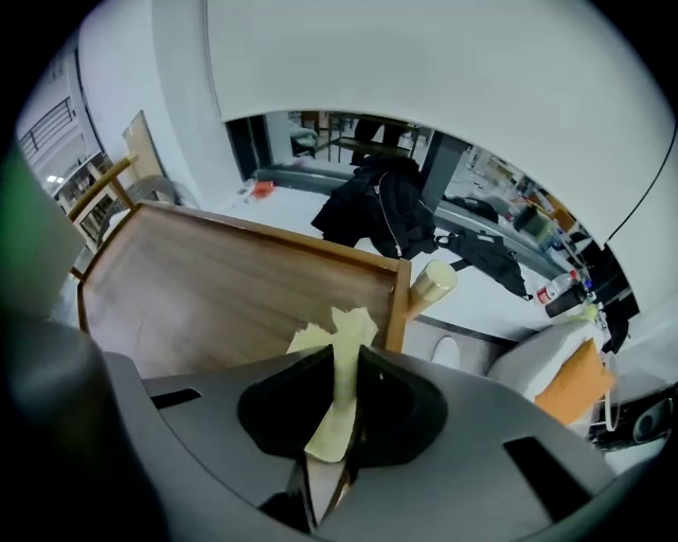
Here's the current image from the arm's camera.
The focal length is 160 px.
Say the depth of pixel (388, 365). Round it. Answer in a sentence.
The camera sees pixel (388, 365) at a depth of 3 in.
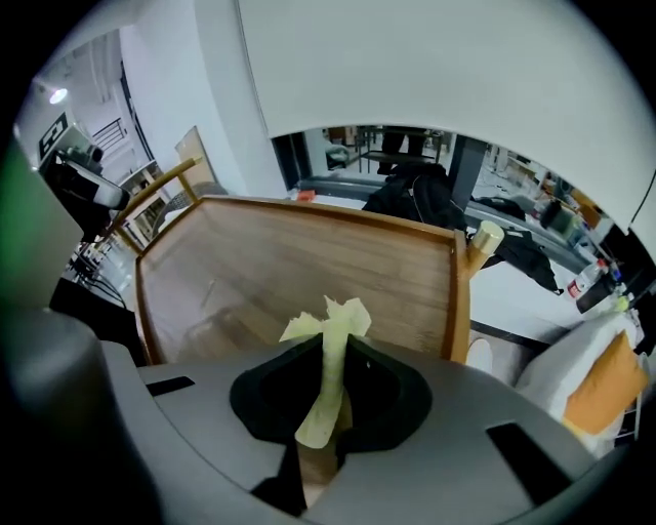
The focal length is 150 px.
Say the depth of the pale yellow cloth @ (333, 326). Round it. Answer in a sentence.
The camera sees the pale yellow cloth @ (333, 326) at a depth of 4 in.
